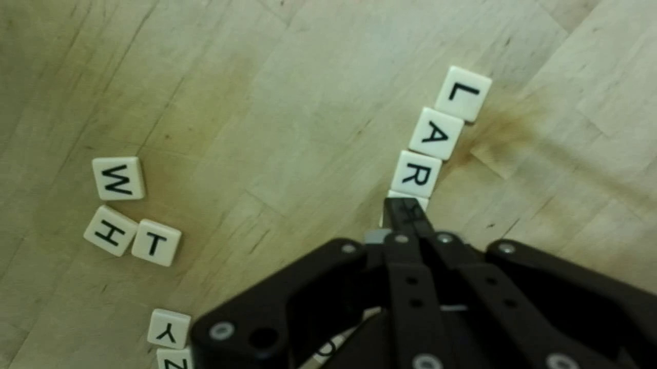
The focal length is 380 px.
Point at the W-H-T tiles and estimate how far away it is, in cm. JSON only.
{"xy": [118, 179], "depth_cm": 16.4}
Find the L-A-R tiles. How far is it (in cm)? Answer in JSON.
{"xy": [436, 134], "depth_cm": 16.1}
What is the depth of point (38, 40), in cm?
15.0
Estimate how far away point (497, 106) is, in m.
0.16
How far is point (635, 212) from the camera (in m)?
0.18
